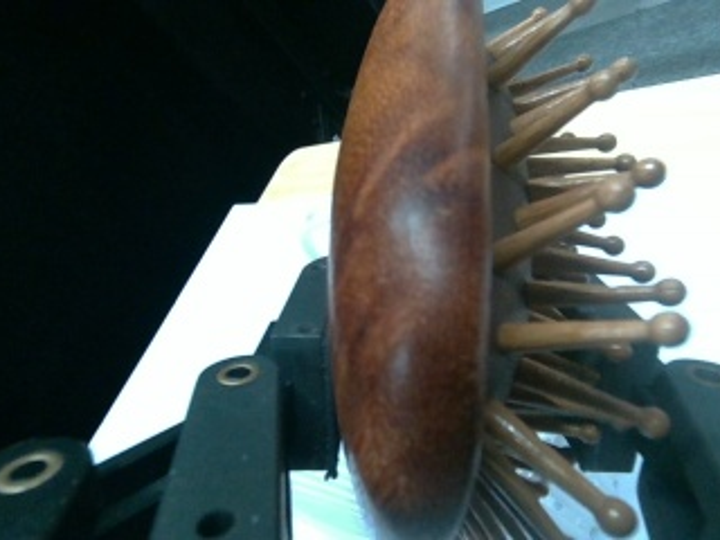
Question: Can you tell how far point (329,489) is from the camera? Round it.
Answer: 0.28 meters

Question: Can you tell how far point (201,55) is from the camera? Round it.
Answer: 1.23 meters

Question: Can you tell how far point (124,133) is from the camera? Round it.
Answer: 1.14 meters

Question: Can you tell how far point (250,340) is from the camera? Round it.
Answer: 0.40 meters

